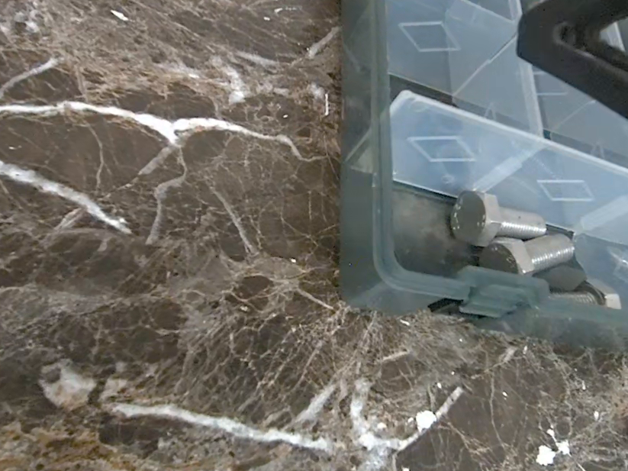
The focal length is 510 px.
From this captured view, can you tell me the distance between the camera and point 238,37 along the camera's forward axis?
25.2 cm

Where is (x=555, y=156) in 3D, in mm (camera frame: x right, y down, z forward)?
(107, -33, 227)

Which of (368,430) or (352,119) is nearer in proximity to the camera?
(368,430)

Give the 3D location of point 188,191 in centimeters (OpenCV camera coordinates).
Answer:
(-5.2, -1.7, 21.4)

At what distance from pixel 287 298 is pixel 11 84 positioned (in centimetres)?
13.4

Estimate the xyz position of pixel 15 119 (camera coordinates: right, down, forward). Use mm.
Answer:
(-114, -42, 196)

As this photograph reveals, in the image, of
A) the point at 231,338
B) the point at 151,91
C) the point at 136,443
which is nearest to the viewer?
the point at 136,443

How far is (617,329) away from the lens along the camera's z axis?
223mm

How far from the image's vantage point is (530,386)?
9.73 inches

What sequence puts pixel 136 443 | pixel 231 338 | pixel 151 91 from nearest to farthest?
1. pixel 136 443
2. pixel 231 338
3. pixel 151 91

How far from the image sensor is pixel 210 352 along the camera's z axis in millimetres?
194

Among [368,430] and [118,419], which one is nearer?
[118,419]

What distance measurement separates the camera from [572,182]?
0.805ft

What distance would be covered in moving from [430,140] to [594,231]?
0.396ft

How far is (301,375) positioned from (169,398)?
0.165 ft

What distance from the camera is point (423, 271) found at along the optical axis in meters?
0.245

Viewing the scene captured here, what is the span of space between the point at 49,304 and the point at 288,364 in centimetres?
8.9

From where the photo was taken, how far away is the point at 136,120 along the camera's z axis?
215mm

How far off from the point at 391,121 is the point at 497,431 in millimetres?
136

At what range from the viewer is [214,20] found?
250 millimetres

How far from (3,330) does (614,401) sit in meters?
0.276

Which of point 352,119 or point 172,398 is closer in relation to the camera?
point 172,398

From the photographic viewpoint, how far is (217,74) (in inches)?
9.43
